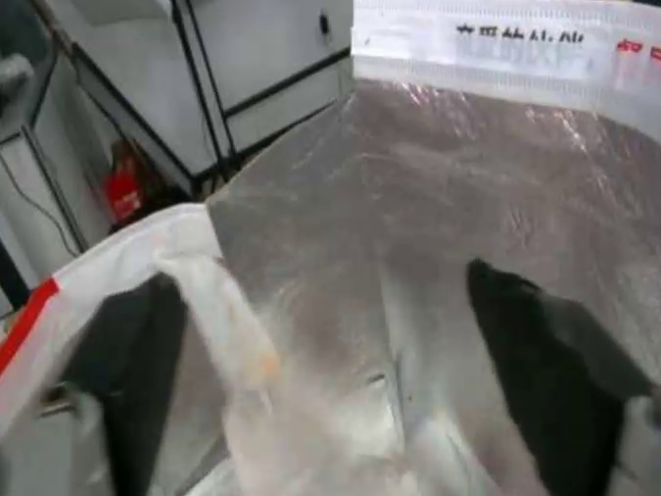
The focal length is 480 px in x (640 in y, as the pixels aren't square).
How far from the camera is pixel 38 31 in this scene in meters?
2.118

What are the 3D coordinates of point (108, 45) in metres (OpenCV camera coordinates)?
(-1.163, -0.793, 2.440)

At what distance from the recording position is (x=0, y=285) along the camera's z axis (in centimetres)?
120.7

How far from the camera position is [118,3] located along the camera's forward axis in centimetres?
145.2

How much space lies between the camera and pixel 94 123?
254.2cm

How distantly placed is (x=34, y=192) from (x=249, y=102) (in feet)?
4.801

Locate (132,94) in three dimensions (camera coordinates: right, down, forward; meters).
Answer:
(-1.091, -0.633, 2.575)

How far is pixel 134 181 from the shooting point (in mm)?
2512

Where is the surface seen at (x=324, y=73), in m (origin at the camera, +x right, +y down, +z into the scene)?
(-0.043, -0.795, 2.958)

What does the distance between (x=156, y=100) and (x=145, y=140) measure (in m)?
0.228

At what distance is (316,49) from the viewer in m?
2.888

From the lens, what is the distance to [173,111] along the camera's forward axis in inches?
106.22

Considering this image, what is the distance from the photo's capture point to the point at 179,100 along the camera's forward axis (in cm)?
268.6

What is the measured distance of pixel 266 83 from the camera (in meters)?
2.850
